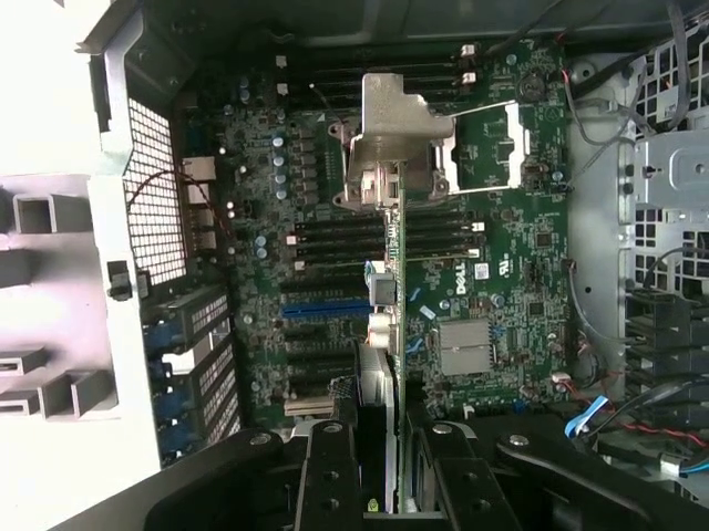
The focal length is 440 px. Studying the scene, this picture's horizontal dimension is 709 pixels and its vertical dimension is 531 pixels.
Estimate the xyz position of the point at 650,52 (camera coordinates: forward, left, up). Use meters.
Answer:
(0.343, -0.237, 0.174)

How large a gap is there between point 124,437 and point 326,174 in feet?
0.758

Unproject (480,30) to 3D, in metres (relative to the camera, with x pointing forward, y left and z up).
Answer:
(0.332, -0.098, 0.185)

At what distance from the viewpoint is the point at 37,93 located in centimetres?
35.6

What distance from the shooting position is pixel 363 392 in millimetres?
140

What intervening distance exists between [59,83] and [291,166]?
0.205 meters

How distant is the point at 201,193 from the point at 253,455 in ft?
0.790

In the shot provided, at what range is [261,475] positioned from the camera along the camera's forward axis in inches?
3.69

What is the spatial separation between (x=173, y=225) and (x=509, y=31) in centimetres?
29.3

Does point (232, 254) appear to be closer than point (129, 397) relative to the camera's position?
No

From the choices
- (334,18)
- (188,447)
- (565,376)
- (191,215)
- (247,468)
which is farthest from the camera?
(565,376)

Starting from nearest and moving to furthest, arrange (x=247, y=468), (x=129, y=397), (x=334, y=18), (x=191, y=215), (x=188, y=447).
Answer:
(x=247, y=468), (x=129, y=397), (x=188, y=447), (x=334, y=18), (x=191, y=215)

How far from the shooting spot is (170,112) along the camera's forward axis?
1.032 ft

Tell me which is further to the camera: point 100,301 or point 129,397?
point 100,301

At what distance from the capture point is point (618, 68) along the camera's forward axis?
0.362m

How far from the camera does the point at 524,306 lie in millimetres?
370

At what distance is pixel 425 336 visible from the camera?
370mm

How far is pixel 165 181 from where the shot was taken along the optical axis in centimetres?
29.7

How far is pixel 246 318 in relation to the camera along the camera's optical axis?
365 millimetres

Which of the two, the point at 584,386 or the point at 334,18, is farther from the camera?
the point at 584,386

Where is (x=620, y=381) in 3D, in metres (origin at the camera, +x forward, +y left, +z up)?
(0.376, -0.233, -0.096)

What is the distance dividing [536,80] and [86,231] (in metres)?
0.392

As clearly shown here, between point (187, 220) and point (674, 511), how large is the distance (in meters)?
0.322
